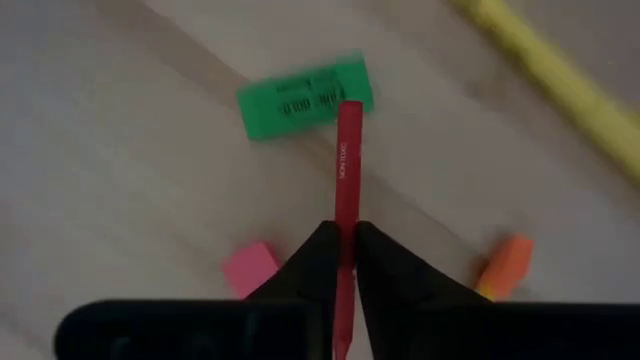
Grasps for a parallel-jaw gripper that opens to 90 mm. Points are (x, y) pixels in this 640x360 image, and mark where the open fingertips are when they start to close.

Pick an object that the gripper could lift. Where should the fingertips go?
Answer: [[473, 234], [536, 290]]

